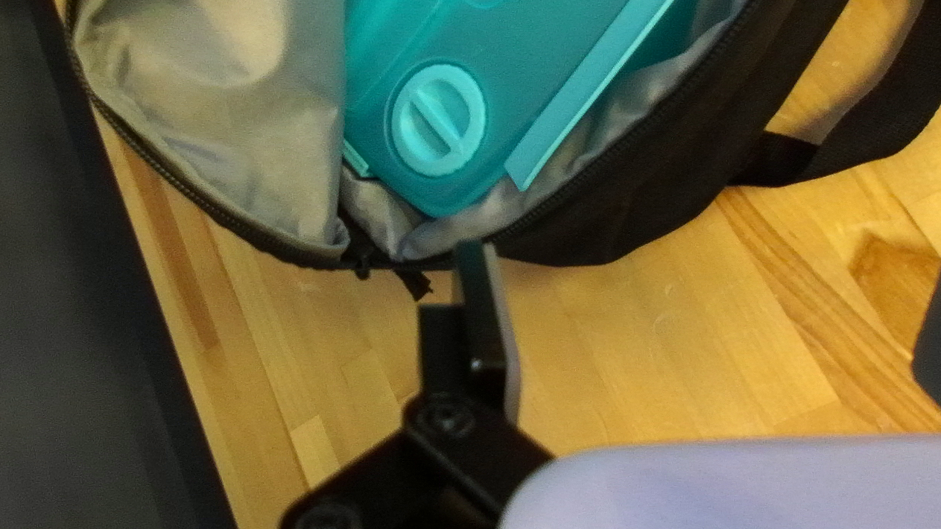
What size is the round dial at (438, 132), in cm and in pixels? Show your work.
True size ~ 4.2 cm
Edges: (438, 65), (438, 176)
Size in the image = 176 - 65 = 111 px
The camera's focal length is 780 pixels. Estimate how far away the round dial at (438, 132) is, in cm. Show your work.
Distance = focal length * true size / size in the image = 780 * 4.2 / 111 = 29.5 cm
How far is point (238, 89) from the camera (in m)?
0.247
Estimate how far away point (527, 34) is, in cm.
27.3
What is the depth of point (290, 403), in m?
0.469
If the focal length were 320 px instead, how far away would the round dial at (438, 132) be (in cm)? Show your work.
Distance = focal length * true size / size in the image = 320 * 4.2 / 111 = 12.1 cm
